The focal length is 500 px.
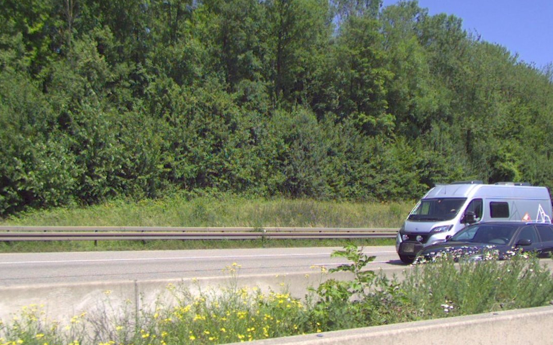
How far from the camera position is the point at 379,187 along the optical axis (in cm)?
3980

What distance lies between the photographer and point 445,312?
4.19 metres

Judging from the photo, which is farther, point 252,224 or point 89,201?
point 89,201

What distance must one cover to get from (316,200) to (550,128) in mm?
47129

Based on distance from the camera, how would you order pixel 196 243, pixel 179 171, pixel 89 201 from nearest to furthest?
pixel 196 243, pixel 89 201, pixel 179 171

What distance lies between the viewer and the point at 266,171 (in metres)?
34.8

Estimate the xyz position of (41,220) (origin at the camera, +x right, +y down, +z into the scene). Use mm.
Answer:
(-9701, 1879, 19775)

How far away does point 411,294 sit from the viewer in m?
4.11

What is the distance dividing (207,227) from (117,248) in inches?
208

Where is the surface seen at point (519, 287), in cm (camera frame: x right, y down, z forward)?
(242, 112, 520)

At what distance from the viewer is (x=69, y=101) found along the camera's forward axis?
28021 millimetres

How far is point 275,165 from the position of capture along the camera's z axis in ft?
115

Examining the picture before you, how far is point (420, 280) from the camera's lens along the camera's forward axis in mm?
4799

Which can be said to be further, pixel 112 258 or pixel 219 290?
pixel 112 258

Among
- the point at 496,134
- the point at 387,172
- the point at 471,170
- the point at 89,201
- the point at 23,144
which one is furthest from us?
the point at 496,134

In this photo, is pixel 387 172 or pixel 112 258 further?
pixel 387 172

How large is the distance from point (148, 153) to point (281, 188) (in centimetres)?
967

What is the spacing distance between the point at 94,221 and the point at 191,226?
16.1ft

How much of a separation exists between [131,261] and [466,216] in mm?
10443

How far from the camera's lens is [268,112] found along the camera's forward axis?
132ft

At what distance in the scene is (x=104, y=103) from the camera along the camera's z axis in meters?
31.3

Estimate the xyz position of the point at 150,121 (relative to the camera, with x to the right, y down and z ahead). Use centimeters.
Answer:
(-825, -320, 3237)

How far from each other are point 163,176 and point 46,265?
57.9 feet
